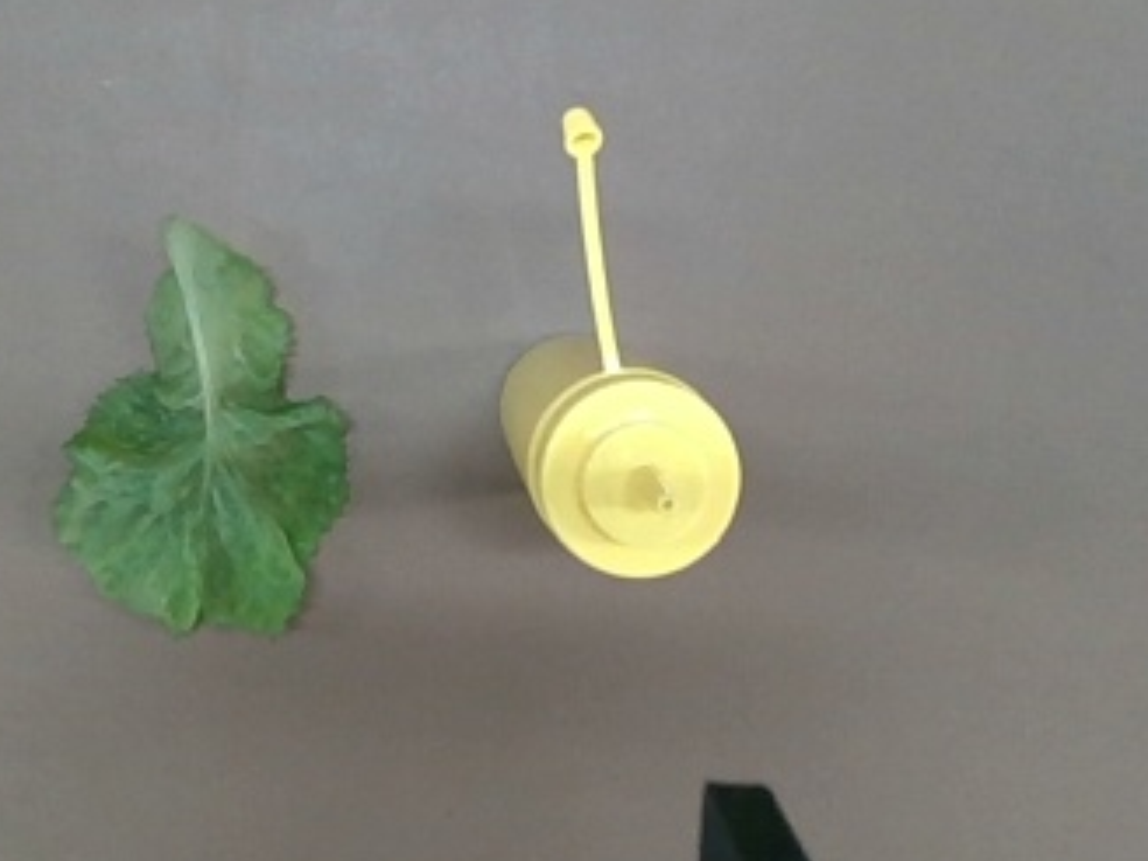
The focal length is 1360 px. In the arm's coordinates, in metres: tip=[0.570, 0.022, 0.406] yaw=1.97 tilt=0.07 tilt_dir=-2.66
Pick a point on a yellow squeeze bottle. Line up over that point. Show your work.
Yellow squeeze bottle: at (617, 442)
Spot straight below the gripper: (376, 423)
Offset right in the picture ~ 0.075 m
Offset up in the picture ~ 0.014 m
Picture right, in the arm's axes = (cos(yaw), sin(yaw)) = (cos(1.97), sin(1.97)) = (-0.389, 0.921)
Picture up, in the arm's axes = (-sin(yaw), cos(yaw)) = (-0.921, -0.389)
Move = offset right * picture right + offset up * picture up = 0.075 * (-0.389, 0.921) + 0.014 * (-0.921, -0.389) = (-0.042, 0.064) m
Goal = tip + move = (0.570, 0.022) + (-0.042, 0.064) = (0.528, 0.086) m
Length of the move = sqrt((-0.042)**2 + 0.064**2) = 0.077 m
Lined up before moving (within 0.02 m)? 0.077 >= 0.02, so no
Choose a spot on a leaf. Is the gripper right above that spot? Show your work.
Leaf: at (204, 491)
Spot straight below the gripper: (376, 423)
Offset right in the picture ~ -0.070 m
Offset up in the picture ~ -0.025 m
Picture right, in the arm's axes = (cos(yaw), sin(yaw)) = (cos(1.97), sin(1.97)) = (-0.389, 0.921)
Picture up, in the arm's axes = (-sin(yaw), cos(yaw)) = (-0.921, -0.389)
Move = offset right * picture right + offset up * picture up = -0.070 * (-0.389, 0.921) + (-0.025) * (-0.921, -0.389) = (0.050, -0.055) m
Goal = tip + move = (0.570, 0.022) + (0.050, -0.055) = (0.620, -0.033) m
Length of the move = sqrt(0.050**2 + (-0.055)**2) = 0.074 m
Lined up (within 0.02 m)? 0.074 >= 0.02, so no
